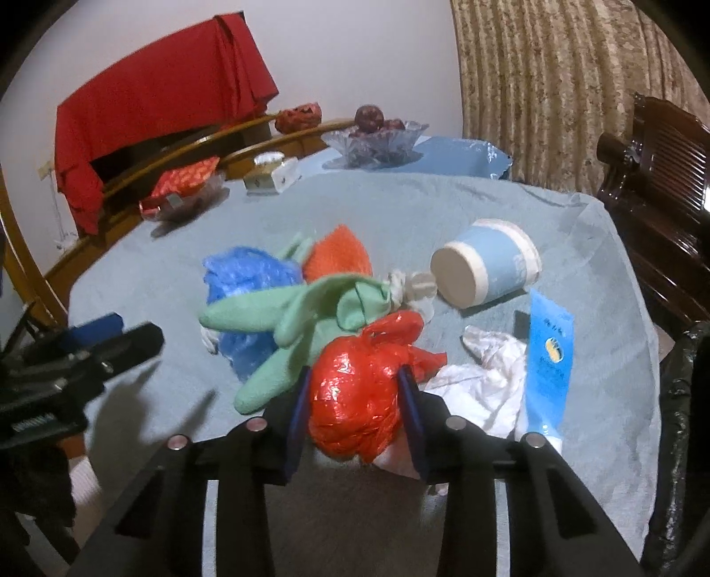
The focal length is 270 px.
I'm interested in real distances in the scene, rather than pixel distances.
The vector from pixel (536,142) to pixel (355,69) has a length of 141 centimetres.
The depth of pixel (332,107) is 146 centimetres.
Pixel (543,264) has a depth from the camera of 23 centimetres.
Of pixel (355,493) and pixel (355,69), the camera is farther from pixel (355,69).
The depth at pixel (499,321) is 19 centimetres.
